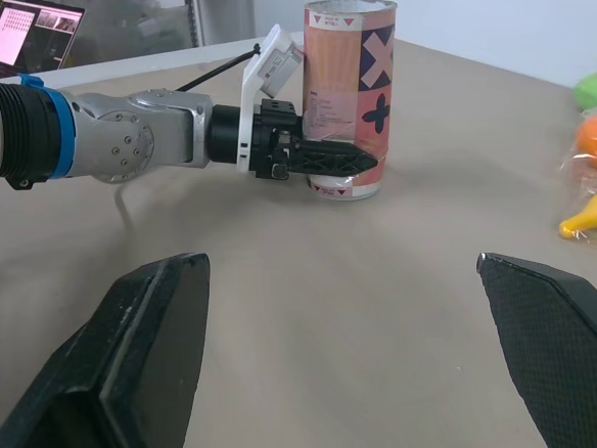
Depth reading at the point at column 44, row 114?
approximately 0.259 m
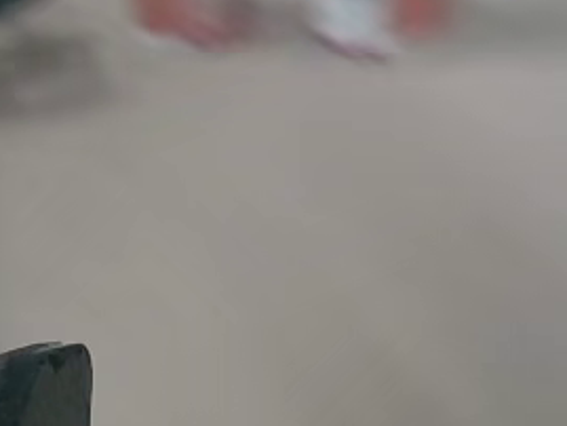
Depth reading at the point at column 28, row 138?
approximately 0.413 m
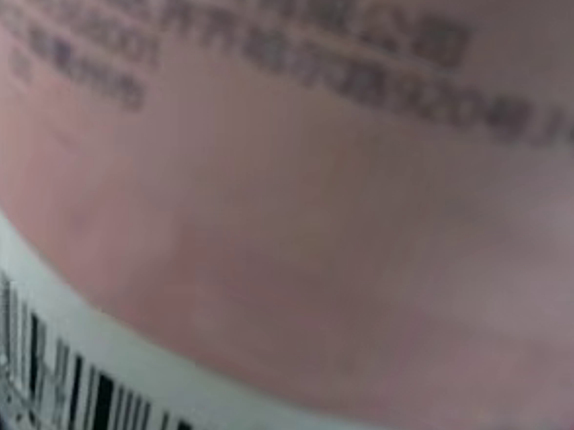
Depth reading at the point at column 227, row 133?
approximately 0.048 m
